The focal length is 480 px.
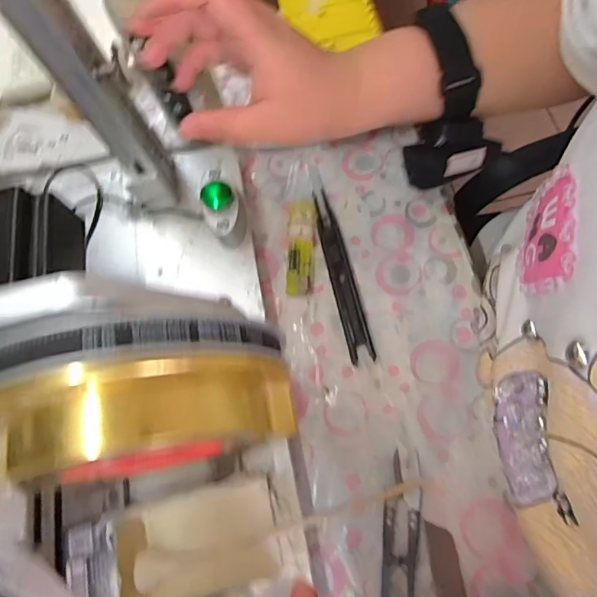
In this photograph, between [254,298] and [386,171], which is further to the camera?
[386,171]

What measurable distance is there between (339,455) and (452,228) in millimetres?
192

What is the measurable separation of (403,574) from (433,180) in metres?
0.261

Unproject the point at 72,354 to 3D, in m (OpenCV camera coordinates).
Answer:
(-0.067, 0.016, 0.151)

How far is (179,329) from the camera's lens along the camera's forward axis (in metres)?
0.162

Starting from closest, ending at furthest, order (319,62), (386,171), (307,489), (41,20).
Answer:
(41,20), (319,62), (307,489), (386,171)

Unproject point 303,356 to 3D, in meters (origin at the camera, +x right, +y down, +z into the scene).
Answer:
(0.005, 0.042, 0.353)

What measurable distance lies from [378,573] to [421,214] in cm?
25.5

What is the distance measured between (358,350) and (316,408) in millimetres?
50

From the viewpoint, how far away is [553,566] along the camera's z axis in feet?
0.795

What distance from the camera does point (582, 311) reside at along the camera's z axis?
0.213 metres

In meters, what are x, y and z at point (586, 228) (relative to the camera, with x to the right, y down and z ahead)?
(0.133, -0.032, 0.209)

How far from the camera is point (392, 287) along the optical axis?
1.184 ft

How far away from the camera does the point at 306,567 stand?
0.928 feet

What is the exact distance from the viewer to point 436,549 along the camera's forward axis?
0.978ft

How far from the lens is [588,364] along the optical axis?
21.1 cm

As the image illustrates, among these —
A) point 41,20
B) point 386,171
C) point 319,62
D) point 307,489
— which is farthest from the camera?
point 386,171

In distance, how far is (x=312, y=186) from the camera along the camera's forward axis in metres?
0.395

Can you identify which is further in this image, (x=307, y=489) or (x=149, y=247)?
(x=149, y=247)

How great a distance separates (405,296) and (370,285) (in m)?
0.028

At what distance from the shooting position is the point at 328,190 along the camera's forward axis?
0.402 metres

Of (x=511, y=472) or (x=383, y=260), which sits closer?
(x=511, y=472)

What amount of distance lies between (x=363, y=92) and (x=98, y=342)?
21.6 cm
